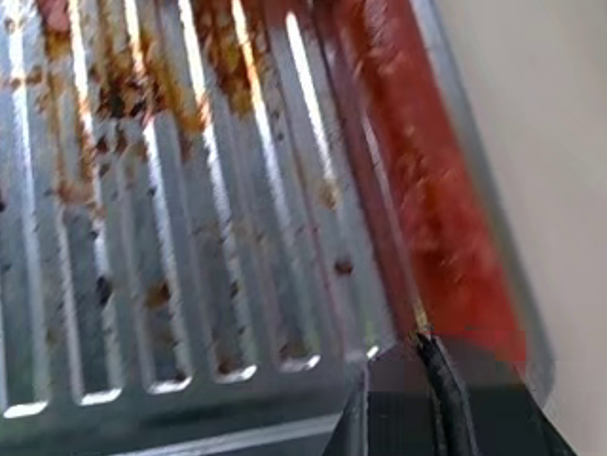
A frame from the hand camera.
The point at (186, 382) and the point at (528, 436) differ in depth, and the closer of them is the point at (528, 436).
Along the camera's viewing axis, the point at (351, 175) is 17.7 cm out.
Between the point at (327, 38) and the point at (389, 445), the one lying at greater depth is the point at (327, 38).
Seen from the camera, the point at (0, 86) lies at a depth of 17.1 cm.
The point at (190, 149) sits 17.4 cm from the camera.
